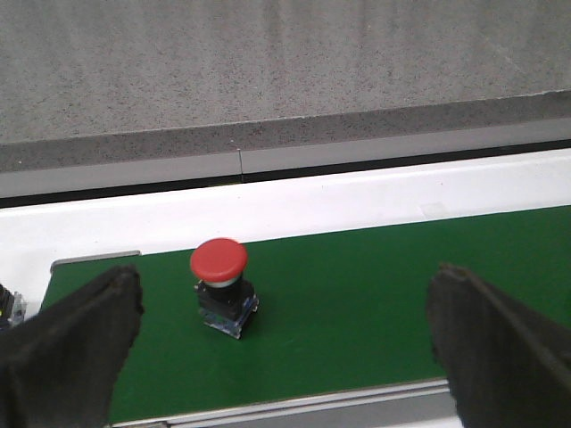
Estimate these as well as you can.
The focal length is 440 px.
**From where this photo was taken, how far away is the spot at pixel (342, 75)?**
Somewhere near 58.3 centimeters.

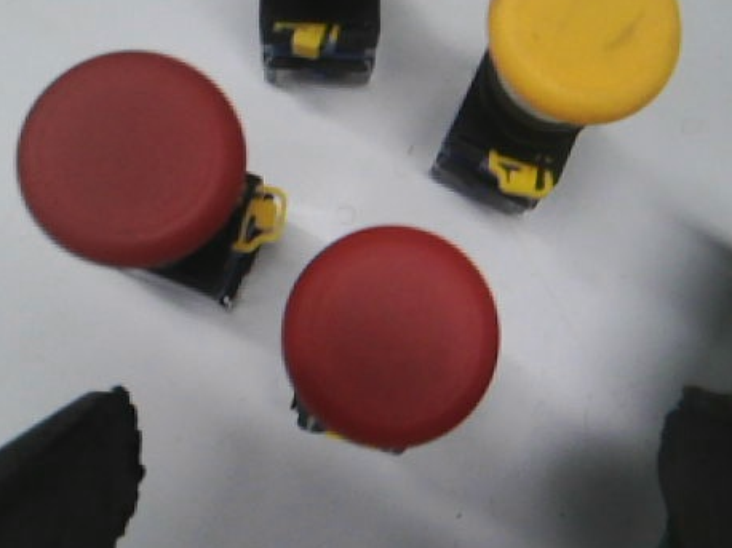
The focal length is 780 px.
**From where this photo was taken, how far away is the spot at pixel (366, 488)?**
Somewhere near 20.3 centimeters.

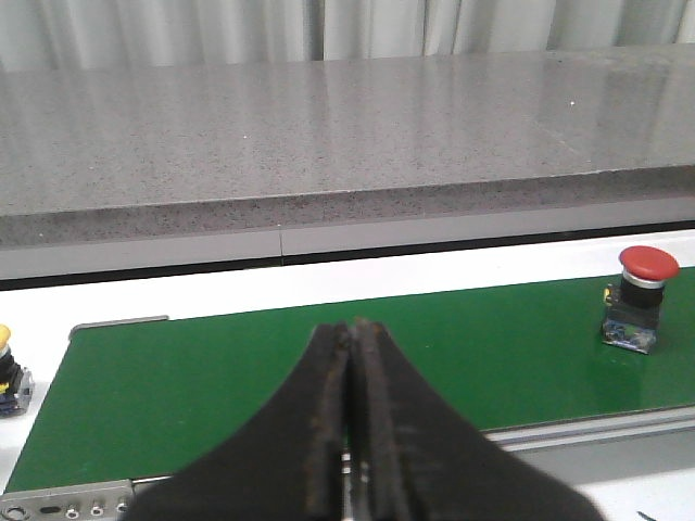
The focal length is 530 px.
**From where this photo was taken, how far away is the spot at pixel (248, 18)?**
Somewhere near 107.8 centimeters.

